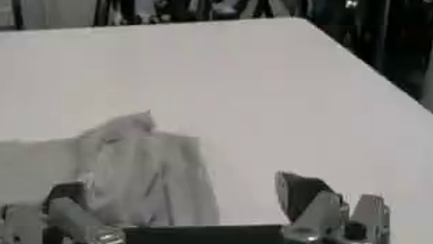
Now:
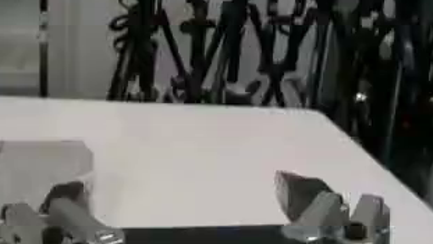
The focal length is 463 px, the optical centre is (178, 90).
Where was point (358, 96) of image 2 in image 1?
[349, 3]
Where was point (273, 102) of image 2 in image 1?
[262, 17]
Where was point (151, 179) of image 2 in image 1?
[129, 104]
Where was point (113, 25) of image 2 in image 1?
out of view
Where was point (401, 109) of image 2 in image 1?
[394, 13]
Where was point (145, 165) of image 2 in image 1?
[123, 91]
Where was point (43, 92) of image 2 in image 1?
[20, 29]
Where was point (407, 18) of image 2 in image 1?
out of view
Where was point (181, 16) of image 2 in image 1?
out of view
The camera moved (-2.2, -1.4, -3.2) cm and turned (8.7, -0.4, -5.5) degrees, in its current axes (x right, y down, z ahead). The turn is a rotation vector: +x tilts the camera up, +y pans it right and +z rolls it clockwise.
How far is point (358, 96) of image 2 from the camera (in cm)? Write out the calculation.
Same point in image 1: (349, 3)
Lens distortion: small
With the camera's turn undone = (349, 3) rotated by (-8.7, 0.4, 5.5) degrees = (354, 91)
Disparity in y = 91 - 96 = -5 px, too small to triangulate
Estimated depth: about 123.6 cm
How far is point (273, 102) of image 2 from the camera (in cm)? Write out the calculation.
Same point in image 1: (262, 17)
Lens distortion: small
With the camera's turn undone = (262, 17) rotated by (-8.7, 0.4, 5.5) degrees = (268, 96)
Disparity in y = 96 - 102 = -6 px, too small to triangulate
Estimated depth: about 143.6 cm
